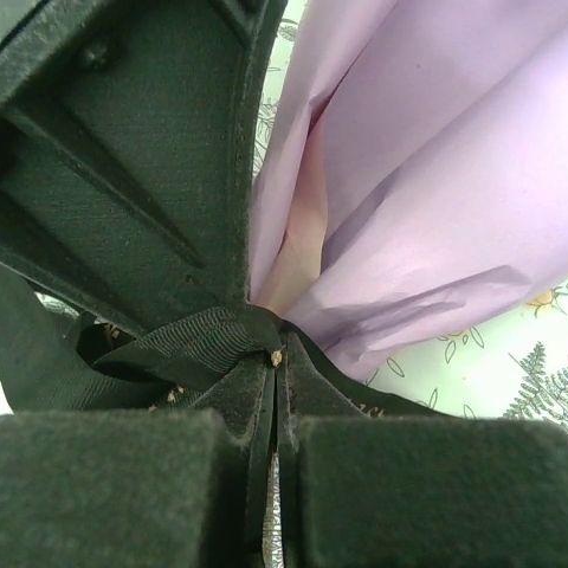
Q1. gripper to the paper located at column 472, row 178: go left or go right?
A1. Going by the photo, right.

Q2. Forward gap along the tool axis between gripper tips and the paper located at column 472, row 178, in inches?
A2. Approx. 1.3 inches.

